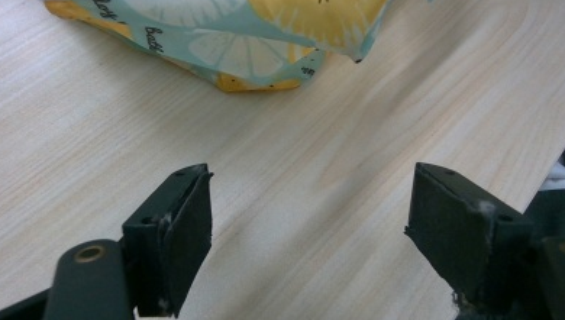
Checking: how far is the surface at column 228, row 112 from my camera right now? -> 0.145 m
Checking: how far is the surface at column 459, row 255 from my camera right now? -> 0.074 m
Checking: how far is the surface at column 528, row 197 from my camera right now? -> 0.128 m
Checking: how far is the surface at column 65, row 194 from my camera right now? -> 0.128 m
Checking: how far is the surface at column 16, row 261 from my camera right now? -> 0.117 m
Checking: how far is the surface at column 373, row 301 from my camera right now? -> 0.112 m
